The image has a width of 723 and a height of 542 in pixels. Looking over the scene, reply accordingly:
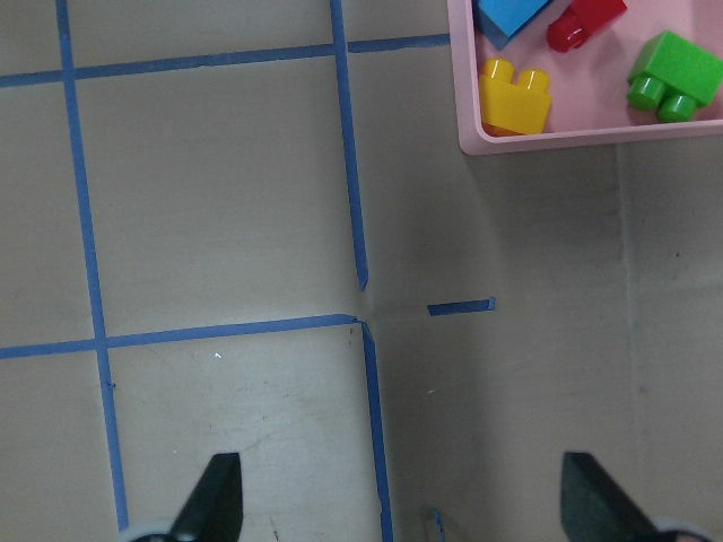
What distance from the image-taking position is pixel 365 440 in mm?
477

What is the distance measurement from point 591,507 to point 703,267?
432 mm

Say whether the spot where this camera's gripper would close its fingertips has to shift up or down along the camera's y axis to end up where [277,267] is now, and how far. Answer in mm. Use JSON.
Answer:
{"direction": "up", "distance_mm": 63}

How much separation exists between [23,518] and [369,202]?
430mm

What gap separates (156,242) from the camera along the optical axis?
0.467 meters

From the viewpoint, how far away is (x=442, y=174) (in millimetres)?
467

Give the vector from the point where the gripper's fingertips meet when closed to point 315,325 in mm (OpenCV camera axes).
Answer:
(-56, -10, 312)

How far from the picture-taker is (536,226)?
1.542ft

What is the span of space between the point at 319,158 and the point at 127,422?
11.62 inches

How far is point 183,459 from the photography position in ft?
1.564

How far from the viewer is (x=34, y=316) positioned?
469 mm

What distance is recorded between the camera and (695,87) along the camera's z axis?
432 millimetres

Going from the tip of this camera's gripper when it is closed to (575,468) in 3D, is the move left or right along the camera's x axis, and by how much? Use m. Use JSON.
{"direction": "right", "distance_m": 0.043}

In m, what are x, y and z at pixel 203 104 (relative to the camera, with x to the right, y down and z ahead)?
(-0.142, -0.149, 0.462)

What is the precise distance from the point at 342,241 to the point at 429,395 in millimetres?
161

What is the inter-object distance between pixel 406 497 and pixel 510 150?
322 millimetres

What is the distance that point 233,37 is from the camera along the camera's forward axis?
45.9 cm

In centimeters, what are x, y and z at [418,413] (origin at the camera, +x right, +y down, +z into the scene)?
(4.9, 12.8, 47.7)

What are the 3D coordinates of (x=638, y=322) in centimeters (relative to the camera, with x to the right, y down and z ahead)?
(24.9, 4.5, 47.5)

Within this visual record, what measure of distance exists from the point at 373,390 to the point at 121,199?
0.926ft

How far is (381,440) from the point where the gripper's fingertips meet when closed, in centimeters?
33.1

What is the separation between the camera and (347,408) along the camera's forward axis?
18.73 inches
